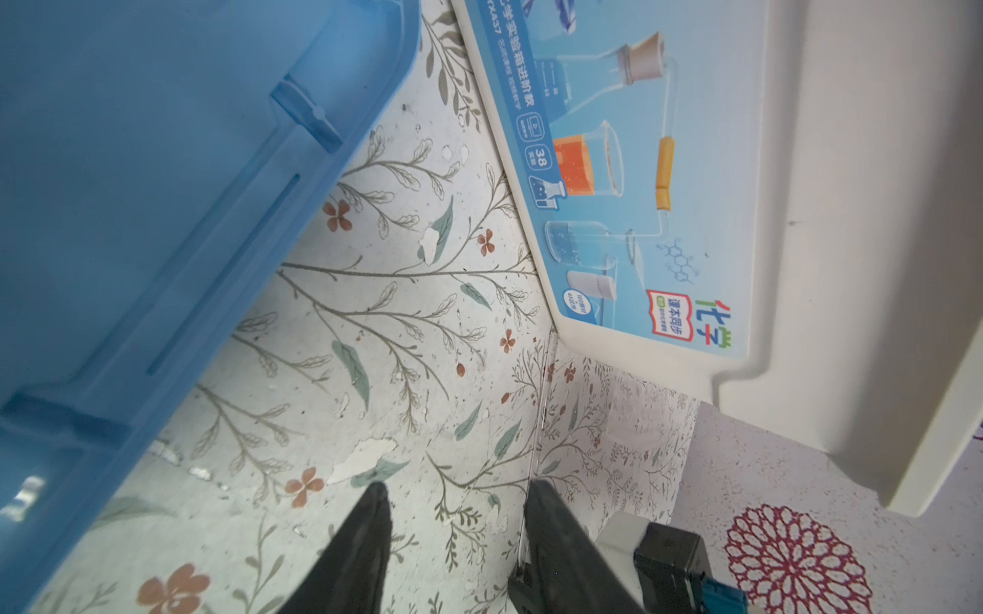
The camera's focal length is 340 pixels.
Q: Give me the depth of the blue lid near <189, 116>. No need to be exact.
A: ~0.10m.
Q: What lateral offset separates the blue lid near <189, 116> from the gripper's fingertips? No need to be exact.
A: 0.08m to the left.
